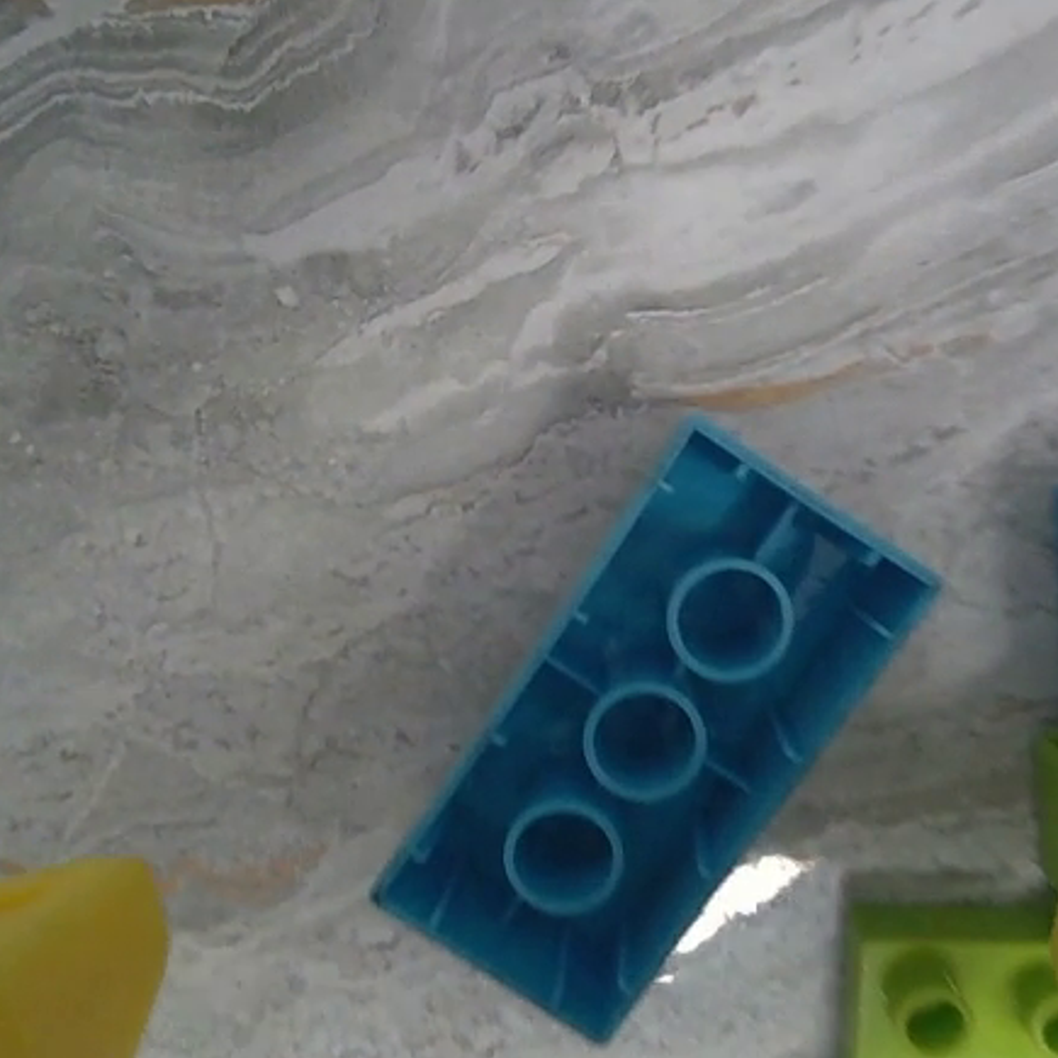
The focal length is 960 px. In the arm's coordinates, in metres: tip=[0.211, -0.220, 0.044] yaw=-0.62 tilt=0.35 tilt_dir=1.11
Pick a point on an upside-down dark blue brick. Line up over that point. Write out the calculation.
Upside-down dark blue brick: pixel (655, 723)
Spot straight below the gripper: (613, 852)
Gap right in the picture ≈ 0.005 m
Gap up in the picture ≈ 0.014 m
Picture right, in the arm's axes = (cos(yaw), sin(yaw)) = (cos(-0.62), sin(-0.62)) = (0.814, -0.581)
Picture up, in the arm's axes = (-sin(yaw), cos(yaw)) = (0.581, 0.814)
Move = gap right × picture right + gap up × picture up = 0.005 × (0.814, -0.581) + 0.014 × (0.581, 0.814) = (0.012, 0.008) m
Target = tip + move = (0.211, -0.220) + (0.012, 0.008) = (0.223, -0.212) m
Length of the move = √(0.012² + 0.008²) = 0.014 m
Already lined up (within 0.02 m)? 0.014 < 0.02, so yes
